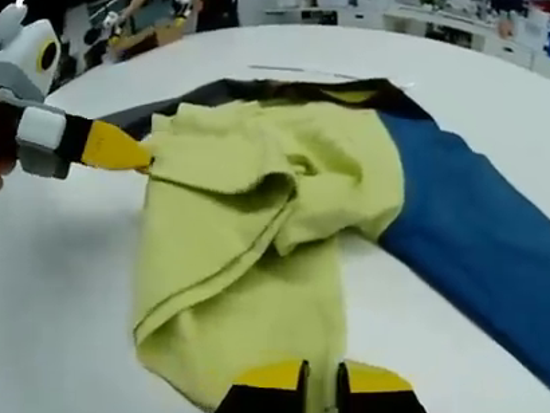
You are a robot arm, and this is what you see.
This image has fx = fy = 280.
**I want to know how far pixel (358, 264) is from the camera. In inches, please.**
I'd say 5.8 inches.

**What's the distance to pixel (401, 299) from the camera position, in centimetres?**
Around 12.9 centimetres.

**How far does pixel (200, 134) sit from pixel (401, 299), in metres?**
approx 0.185 metres

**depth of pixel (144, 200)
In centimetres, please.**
The depth is 22.0 centimetres.

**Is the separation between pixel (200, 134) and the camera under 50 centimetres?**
yes

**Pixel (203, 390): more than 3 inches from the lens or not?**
yes

